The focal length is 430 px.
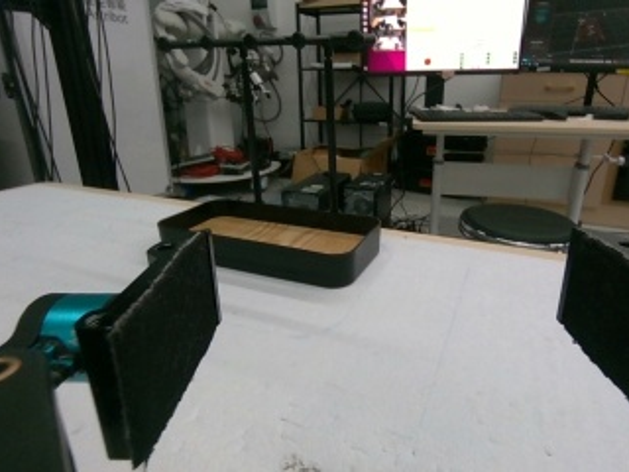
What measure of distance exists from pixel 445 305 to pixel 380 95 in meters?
3.119

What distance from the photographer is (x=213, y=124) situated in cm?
298.7

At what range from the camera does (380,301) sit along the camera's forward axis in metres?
0.317

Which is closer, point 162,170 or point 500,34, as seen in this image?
point 500,34

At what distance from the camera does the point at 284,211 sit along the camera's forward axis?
1.483 feet

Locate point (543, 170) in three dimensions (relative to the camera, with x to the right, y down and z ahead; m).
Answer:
(0.964, -0.277, 1.728)

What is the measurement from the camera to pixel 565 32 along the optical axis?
1500 millimetres

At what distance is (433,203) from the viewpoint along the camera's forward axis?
6.044 feet

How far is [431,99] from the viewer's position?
1.772 metres

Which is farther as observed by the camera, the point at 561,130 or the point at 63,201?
the point at 561,130

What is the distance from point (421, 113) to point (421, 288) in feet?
4.192

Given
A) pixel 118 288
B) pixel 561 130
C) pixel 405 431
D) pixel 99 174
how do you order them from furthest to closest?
pixel 99 174 > pixel 561 130 > pixel 118 288 > pixel 405 431

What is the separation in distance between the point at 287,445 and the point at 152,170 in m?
2.455

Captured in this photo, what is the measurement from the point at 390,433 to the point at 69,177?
207.8 cm

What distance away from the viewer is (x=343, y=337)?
27.6cm

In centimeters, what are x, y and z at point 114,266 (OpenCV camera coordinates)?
(-17.7, 2.7, 39.5)

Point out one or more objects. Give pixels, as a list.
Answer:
- wooden floor [276,236]

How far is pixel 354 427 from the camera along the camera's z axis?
0.678 feet
